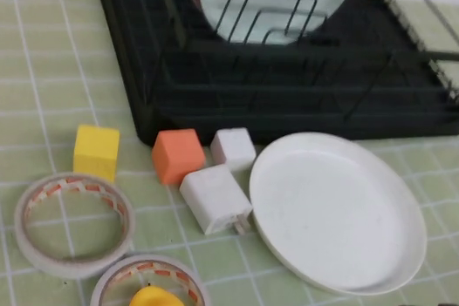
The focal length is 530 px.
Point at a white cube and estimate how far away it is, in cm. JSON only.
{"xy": [217, 202], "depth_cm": 45.9}
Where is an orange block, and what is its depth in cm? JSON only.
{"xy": [177, 154], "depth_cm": 46.6}
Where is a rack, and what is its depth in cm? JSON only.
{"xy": [359, 78], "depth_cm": 66.8}
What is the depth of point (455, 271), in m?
0.53
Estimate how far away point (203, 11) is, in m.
0.56
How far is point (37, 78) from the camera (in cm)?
51.4
